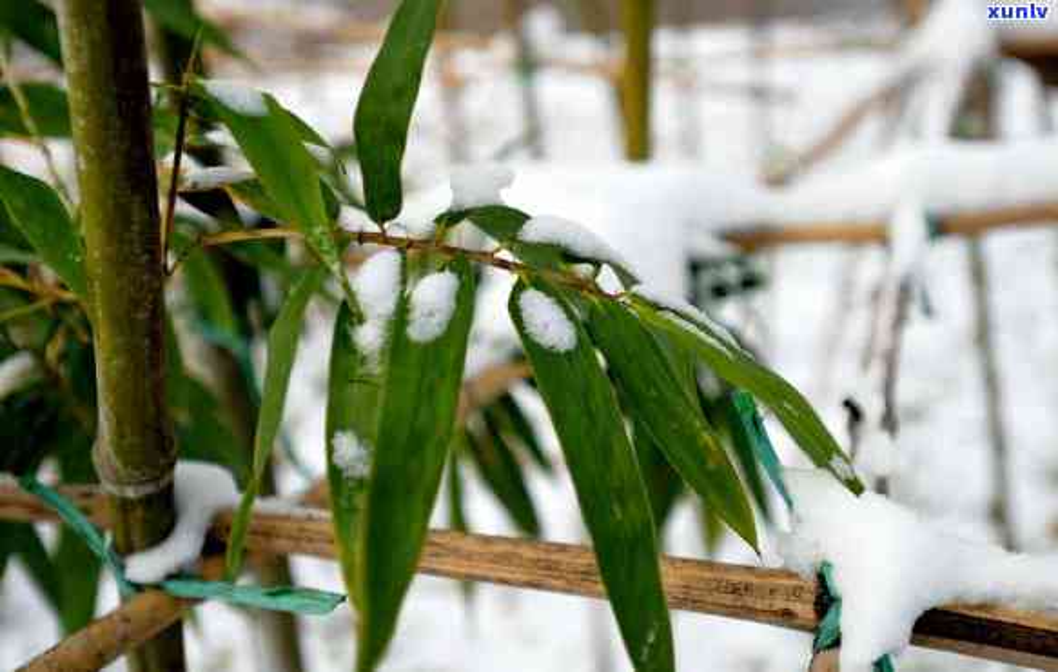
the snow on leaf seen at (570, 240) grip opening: 1 centimeter.
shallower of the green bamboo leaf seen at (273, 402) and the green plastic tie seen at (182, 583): The green bamboo leaf.
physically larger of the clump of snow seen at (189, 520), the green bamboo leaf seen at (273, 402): The green bamboo leaf.
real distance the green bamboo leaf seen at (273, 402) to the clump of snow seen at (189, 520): 14 centimeters.
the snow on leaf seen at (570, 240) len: 4 centimeters.
